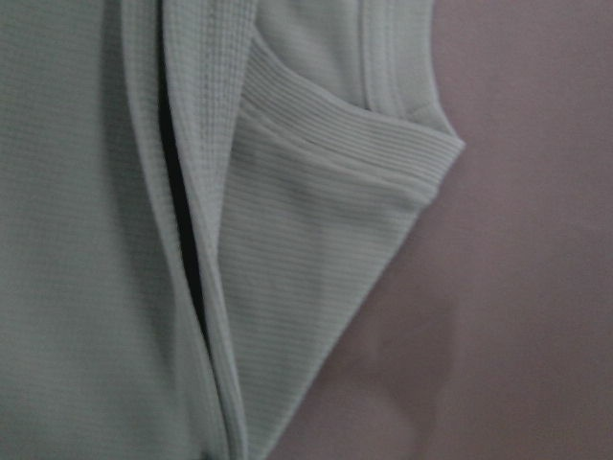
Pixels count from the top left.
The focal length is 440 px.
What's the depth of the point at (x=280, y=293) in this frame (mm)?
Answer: 150
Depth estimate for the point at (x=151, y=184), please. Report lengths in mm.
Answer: 132
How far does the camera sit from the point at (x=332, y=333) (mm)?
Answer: 153
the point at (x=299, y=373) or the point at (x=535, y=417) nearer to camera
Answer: point at (x=299, y=373)
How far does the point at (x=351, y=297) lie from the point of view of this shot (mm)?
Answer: 155
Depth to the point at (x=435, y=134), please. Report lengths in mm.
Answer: 157
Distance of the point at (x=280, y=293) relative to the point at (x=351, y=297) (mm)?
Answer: 25
